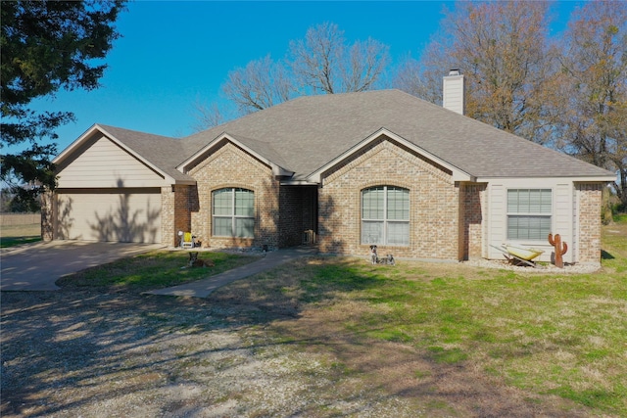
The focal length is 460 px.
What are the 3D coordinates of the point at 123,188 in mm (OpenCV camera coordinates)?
(-8522, -925, 20547)

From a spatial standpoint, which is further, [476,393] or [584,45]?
[584,45]

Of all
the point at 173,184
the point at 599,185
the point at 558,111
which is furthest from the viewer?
the point at 558,111

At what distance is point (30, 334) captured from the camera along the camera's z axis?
7922 mm

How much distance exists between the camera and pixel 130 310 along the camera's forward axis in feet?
30.8

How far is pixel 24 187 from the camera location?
1232cm

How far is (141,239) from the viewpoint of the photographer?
66.7 feet

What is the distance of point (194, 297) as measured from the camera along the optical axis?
10.5 m

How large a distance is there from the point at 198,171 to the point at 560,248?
13.7m

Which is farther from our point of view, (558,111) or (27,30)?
(558,111)

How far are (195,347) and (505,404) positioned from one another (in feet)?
14.5

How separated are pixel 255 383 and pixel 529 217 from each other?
12.5m

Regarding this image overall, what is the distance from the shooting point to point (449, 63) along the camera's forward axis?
38062 mm

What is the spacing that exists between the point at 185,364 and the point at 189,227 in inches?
535

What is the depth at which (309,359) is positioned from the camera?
6.54 m

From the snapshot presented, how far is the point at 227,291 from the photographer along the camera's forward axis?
36.1 ft

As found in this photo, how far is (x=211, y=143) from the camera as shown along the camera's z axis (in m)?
18.2

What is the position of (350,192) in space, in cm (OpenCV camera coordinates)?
(130, -59, 1616)

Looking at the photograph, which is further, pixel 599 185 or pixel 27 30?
pixel 599 185

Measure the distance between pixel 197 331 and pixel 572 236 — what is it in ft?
40.9

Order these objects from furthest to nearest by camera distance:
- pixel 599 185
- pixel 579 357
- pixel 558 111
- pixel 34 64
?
pixel 558 111, pixel 599 185, pixel 34 64, pixel 579 357

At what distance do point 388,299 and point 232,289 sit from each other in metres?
3.77

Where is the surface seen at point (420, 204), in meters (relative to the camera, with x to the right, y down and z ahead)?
(3.57, -0.16, 15.20)
